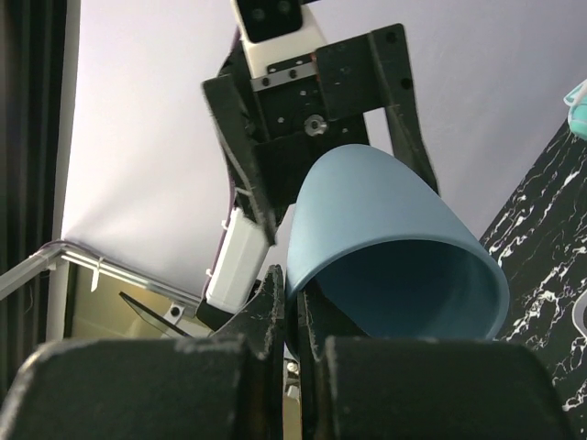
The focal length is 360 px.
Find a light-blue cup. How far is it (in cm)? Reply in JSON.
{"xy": [388, 252], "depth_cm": 17.7}
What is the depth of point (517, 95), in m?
0.640
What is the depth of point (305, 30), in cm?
24.9
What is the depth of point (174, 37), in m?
0.681
